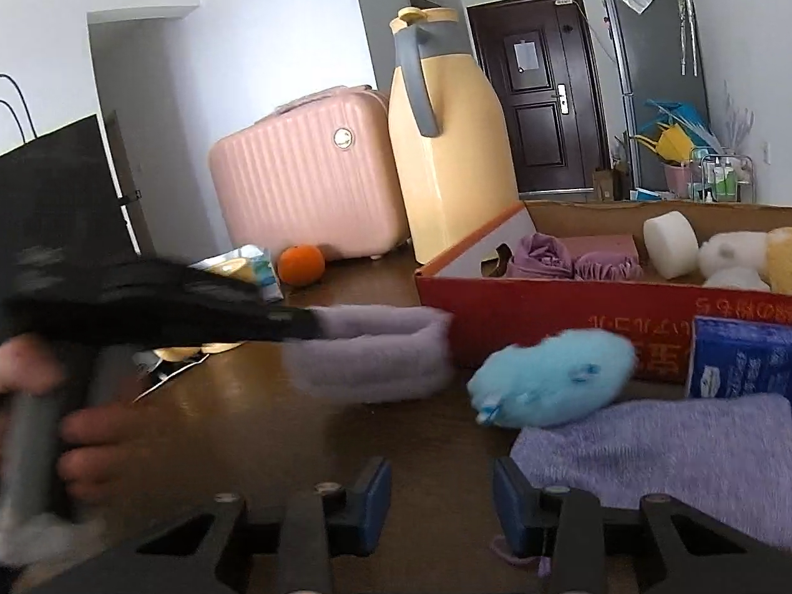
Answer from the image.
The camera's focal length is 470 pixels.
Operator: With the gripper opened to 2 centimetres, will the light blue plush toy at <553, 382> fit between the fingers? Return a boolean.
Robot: false
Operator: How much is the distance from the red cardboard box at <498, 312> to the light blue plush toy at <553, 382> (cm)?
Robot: 9.2
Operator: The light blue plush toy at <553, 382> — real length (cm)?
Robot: 8.5
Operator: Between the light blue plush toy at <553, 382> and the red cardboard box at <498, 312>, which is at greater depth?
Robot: red cardboard box
